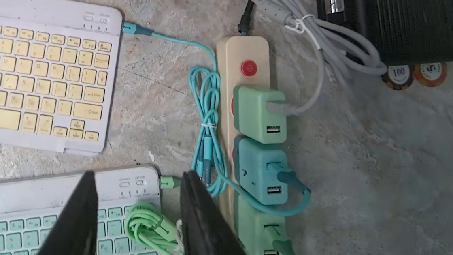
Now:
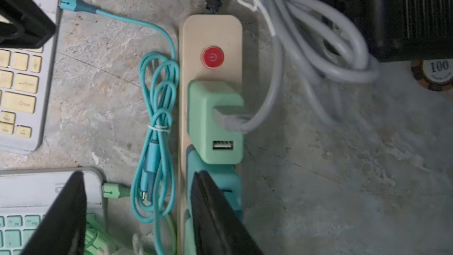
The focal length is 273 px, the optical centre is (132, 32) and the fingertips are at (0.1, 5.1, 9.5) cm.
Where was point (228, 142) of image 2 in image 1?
[276, 127]
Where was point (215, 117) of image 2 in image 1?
[269, 108]
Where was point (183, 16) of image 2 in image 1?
[219, 37]
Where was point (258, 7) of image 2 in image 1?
[305, 31]
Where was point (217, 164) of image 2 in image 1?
[270, 143]
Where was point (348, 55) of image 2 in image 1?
[366, 62]
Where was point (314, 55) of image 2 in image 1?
[346, 62]
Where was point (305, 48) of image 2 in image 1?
[340, 59]
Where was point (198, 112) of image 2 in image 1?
[252, 107]
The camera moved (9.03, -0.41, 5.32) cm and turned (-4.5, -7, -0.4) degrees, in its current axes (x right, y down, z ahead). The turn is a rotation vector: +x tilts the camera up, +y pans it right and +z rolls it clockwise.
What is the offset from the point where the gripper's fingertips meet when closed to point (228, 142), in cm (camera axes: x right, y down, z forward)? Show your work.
In image 1: (276, 127)
Lens distortion: small
With the camera's turn undone = (276, 127) rotated by (4.5, 7, 0.4) degrees = (317, 111)
Parallax in x = 317 - 228 = 89 px
Pixels from centre = 317 - 132 = 185 px
Depth = (focal length × move right - pixels from centre × move ahead) / parallax = (273 × 9.03 - 185 × 5.32) / 89 = (2465.19 - 984.2) / 89 = 1480.99 / 89 = 16.6 cm
Right of the camera ≈ 5.9 cm
Down from the camera ≈ 6.3 cm
From the fingertips = (right, down, depth) - fingertips = (5.9, 6.3, 16.6) - (0.1, 5.1, 9.5) = (5.8, 1.2, 7.1) cm
Is that point where the fingertips would close? no
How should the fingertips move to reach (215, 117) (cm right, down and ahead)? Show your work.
In image 1: (269, 108)
Lens distortion: small
With the camera's turn undone = (269, 108) rotated by (4.5, 7, 0.4) degrees = (310, 91)
Parallax in x = 310 - 215 = 95 px
Pixels from centre = 310 - 132 = 178 px
Depth = (focal length × move right - pixels from centre × move ahead) / parallax = (273 × 9.03 - 178 × 5.32) / 95 = (2465.19 - 946.96) / 95 = 1518.23 / 95 = 16.0 cm
Right of the camera ≈ 4.9 cm
Down from the camera ≈ 4.6 cm
From the fingertips = (right, down, depth) - fingertips = (4.9, 4.6, 16.0) - (0.1, 5.1, 9.5) = (4.8, -0.5, 6.5) cm
Is that point where the fingertips would close? no
